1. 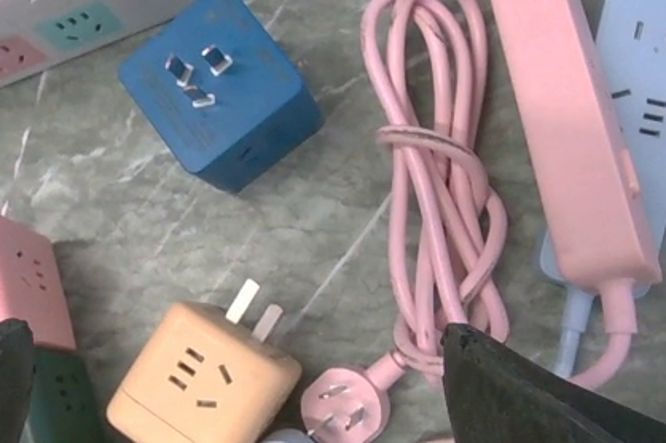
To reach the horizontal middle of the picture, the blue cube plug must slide right.
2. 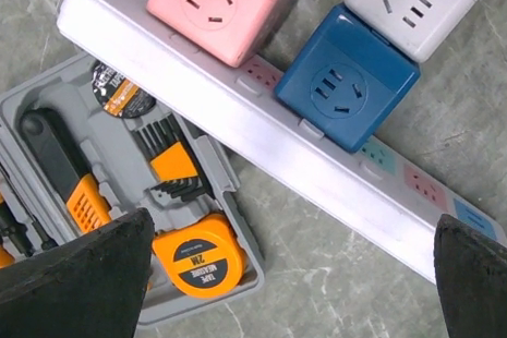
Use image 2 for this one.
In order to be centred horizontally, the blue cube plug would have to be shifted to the left.
